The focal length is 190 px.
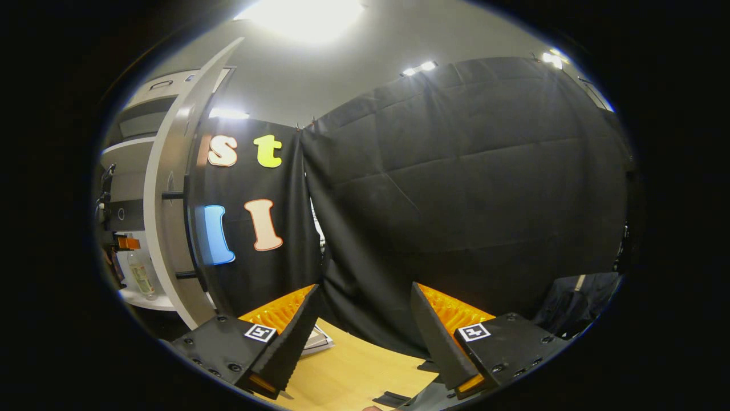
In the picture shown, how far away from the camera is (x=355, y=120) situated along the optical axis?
885mm

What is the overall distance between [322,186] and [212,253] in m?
0.769

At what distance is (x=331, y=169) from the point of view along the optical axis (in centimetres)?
101.0

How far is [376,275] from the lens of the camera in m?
0.844

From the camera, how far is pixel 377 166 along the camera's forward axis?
0.799 meters

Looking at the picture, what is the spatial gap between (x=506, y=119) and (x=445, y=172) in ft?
1.133

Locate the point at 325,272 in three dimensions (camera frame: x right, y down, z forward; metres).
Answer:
(-0.266, 0.469, 1.118)

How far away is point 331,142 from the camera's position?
1.020 metres

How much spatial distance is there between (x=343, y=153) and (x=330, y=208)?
369 mm

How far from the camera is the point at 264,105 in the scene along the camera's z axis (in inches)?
53.61

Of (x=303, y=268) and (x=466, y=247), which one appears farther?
(x=303, y=268)

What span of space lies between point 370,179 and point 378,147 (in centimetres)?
17.3

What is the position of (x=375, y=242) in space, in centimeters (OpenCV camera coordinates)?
(4.7, 17.9, 84.2)

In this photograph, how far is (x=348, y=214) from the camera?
0.946m

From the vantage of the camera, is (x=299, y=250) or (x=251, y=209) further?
(x=299, y=250)

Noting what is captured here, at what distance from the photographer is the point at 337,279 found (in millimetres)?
1054

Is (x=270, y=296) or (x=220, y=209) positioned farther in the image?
(x=270, y=296)

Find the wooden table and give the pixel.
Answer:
(353,371)
